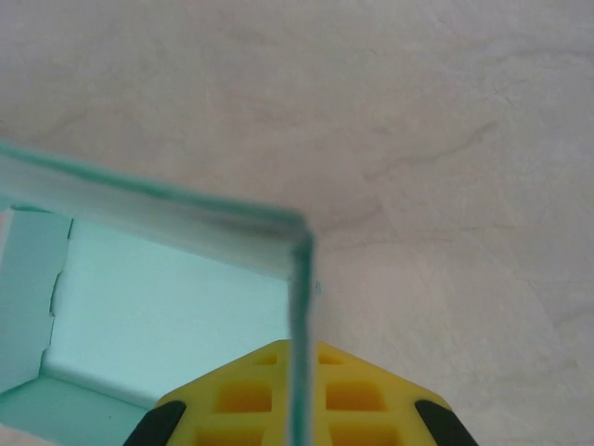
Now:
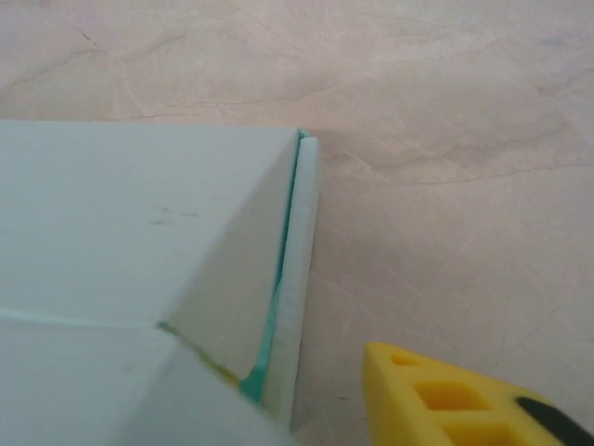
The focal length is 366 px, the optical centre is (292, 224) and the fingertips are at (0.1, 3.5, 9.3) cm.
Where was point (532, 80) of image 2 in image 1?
[361, 167]
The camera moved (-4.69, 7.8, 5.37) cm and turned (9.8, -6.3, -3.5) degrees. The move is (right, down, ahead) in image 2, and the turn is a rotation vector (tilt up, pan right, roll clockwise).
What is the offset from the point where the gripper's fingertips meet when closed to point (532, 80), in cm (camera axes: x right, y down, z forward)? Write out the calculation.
In image 1: (361, 167)
Lens distortion: small
With the camera's turn undone = (361, 167) rotated by (-9.8, 6.3, 3.5) degrees = (404, 235)
Shift in y = 235 - 80 = 155 px
Pixels from centre = 235 - 224 = 11 px
Depth = (focal length * move down - pixels from centre * move ahead) / shift = (366 * 7.8 - 11 * 5.37) / 155 = (2854.8 - 59.07) / 155 = 2795.73 / 155 = 18.0 cm
Right of the camera ~ 11.9 cm
Down from the camera ~ -7.2 cm
Offset = (right, down, depth) - fingertips = (11.9, -7.2, 18.0) - (0.1, 3.5, 9.3) = (11.8, -10.7, 8.7) cm
Would the fingertips close on that exact spot? no
